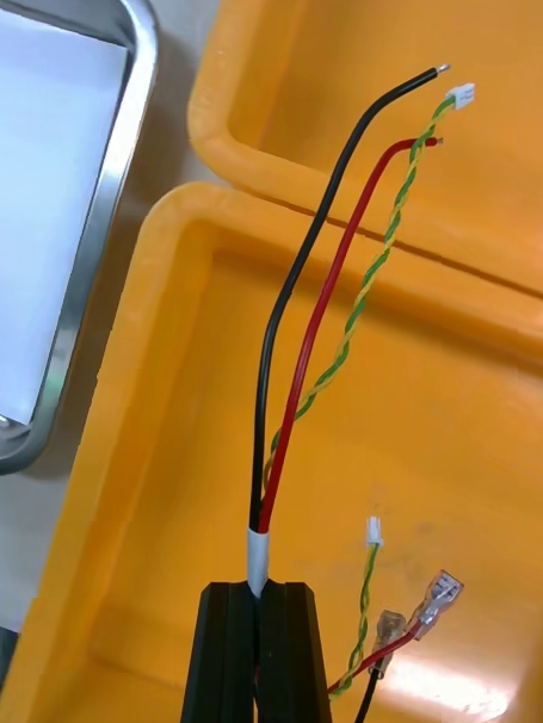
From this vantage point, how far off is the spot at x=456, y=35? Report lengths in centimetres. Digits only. 23
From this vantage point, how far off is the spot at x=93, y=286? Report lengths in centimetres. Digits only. 23
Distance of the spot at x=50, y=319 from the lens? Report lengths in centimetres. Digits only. 26
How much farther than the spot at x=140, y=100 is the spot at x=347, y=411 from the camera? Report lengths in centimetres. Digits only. 5
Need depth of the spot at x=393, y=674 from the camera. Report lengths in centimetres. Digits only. 28
